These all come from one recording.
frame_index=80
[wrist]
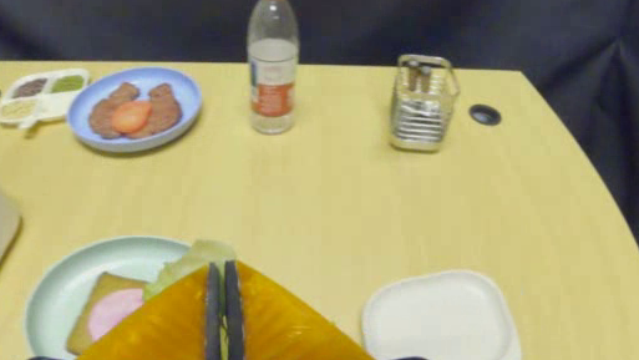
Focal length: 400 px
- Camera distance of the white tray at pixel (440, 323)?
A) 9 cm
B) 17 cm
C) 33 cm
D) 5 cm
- C
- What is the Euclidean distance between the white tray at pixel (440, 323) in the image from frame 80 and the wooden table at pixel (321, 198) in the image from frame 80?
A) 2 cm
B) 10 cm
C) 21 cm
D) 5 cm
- C
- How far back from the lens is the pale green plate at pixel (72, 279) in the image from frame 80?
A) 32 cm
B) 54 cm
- A
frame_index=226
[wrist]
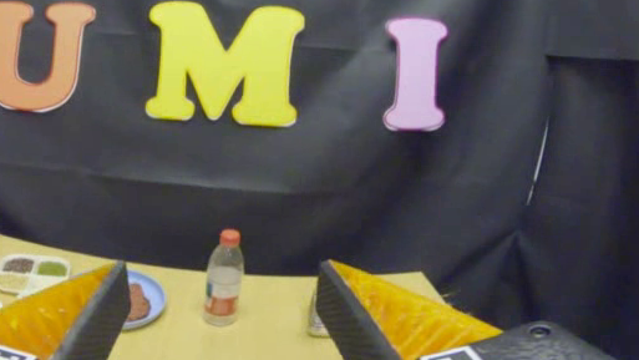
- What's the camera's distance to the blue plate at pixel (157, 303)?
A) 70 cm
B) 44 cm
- A
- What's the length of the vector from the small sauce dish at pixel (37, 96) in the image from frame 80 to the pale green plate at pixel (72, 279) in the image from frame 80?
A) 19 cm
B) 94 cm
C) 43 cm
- C
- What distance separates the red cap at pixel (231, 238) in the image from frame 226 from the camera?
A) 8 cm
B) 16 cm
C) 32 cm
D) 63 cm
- D
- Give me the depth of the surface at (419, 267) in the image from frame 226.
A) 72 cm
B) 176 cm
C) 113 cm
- C
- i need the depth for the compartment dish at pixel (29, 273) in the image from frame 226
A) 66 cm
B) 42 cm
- A
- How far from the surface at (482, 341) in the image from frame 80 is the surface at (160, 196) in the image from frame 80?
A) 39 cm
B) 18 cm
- A
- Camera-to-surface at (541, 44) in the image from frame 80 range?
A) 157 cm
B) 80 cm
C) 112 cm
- B
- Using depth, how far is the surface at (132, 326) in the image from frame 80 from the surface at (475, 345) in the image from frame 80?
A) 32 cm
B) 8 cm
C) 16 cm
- A
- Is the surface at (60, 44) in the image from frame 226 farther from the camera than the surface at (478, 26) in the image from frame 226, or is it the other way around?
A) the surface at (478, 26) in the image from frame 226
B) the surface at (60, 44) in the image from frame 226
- A
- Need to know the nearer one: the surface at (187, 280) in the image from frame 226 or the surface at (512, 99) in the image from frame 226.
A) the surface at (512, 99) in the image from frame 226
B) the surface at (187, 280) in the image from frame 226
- B
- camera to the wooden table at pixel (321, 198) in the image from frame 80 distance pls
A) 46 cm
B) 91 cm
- A
